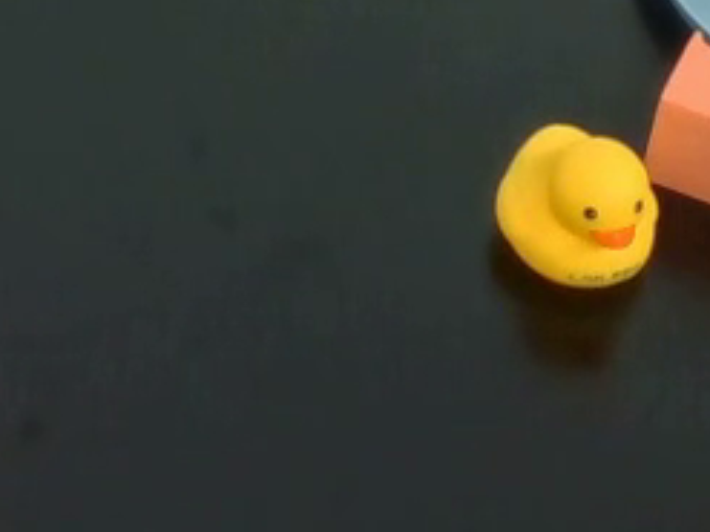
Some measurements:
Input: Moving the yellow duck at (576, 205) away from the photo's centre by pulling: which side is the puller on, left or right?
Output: right
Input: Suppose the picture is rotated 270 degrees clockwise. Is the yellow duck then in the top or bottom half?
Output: top
